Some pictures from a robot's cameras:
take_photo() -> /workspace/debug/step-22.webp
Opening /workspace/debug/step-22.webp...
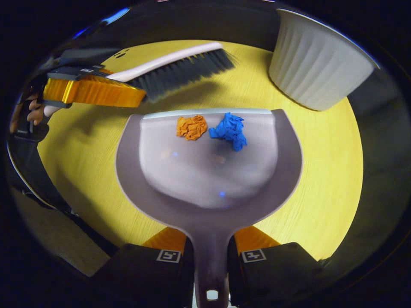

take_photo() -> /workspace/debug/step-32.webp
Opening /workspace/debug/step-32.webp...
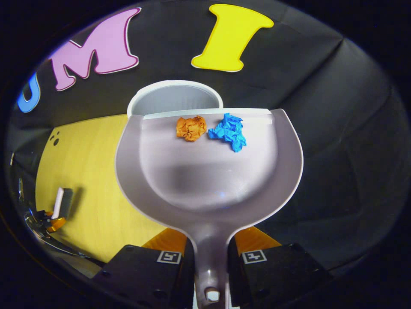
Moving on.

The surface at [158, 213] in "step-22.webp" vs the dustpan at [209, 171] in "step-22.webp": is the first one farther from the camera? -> No.
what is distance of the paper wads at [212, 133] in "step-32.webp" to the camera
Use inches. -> About 6.7in.
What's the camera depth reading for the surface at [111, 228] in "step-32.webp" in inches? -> Estimated at 10.1in.
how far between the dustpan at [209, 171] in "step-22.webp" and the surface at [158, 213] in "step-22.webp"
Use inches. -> That's roughly 3.3in.
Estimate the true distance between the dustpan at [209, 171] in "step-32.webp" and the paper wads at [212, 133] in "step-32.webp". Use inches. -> About 2.1in.
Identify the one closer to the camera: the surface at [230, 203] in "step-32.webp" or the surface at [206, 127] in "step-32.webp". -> It's the surface at [230, 203] in "step-32.webp".
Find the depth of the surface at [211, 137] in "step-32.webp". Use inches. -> Estimated at 6.7in.
